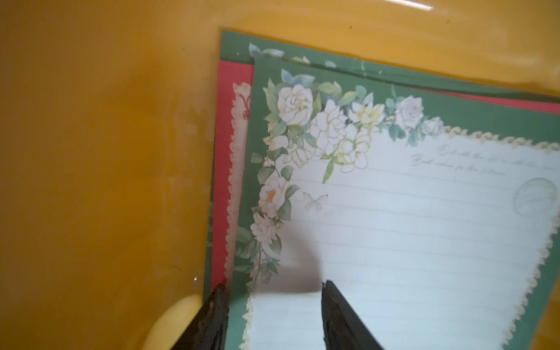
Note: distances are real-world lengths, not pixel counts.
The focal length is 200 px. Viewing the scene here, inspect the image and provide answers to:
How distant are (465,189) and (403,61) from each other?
0.064m

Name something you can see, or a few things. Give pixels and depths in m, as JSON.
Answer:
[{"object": "green-bordered white lined sheet", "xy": [409, 212], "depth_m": 0.093}]

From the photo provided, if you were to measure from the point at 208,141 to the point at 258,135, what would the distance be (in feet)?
0.070

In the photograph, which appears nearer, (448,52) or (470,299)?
(448,52)

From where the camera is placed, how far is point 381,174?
88mm

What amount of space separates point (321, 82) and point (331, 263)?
77mm

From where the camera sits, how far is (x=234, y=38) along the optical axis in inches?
2.94

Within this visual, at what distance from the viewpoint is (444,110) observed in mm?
85

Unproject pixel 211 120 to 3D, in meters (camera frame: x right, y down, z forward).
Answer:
(-0.026, -0.022, 0.080)

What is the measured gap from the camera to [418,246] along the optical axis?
97 mm

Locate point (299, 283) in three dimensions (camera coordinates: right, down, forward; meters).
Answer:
(0.012, 0.048, 0.097)

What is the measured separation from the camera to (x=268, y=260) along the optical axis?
93mm

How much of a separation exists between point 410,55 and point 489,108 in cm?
4.3

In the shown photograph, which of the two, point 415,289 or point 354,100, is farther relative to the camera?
point 415,289

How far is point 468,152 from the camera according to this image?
0.294ft

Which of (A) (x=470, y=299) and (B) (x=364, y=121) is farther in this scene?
(A) (x=470, y=299)

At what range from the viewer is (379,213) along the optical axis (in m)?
0.092

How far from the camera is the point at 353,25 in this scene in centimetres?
7.7
